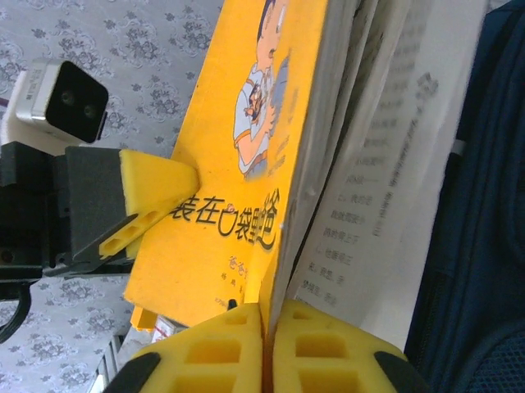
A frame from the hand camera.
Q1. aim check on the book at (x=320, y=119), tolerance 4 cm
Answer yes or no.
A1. No.

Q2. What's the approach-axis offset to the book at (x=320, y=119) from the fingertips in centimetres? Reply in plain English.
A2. The book at (x=320, y=119) lies ahead of the gripper tips, along the gripper axis, by 0.7 cm.

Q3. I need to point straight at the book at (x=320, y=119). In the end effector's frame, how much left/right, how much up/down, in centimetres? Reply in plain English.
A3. In the gripper frame, pointing the fingers straight at the book at (x=320, y=119) calls for a shift of 1.2 cm to the right and 5.6 cm up.

